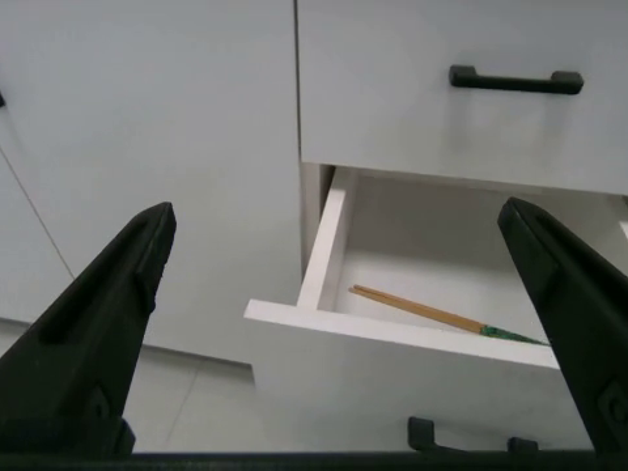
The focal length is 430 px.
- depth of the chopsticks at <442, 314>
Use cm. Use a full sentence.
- The camera sees the chopsticks at <442, 314> at a depth of 52.3 centimeters.
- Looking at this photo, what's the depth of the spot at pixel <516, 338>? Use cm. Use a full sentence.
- From the lens, the spot at pixel <516, 338> is about 49.6 centimeters away.
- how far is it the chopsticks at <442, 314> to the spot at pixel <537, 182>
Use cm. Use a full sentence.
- The vector from the chopsticks at <442, 314> to the spot at pixel <537, 182> has a length of 19.0 centimeters.
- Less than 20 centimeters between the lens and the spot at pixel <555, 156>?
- No.
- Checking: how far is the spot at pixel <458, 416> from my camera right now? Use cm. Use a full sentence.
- The spot at pixel <458, 416> is at a depth of 34.9 centimeters.
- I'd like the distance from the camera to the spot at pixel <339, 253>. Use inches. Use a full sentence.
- The depth of the spot at pixel <339, 253> is 19.8 inches.
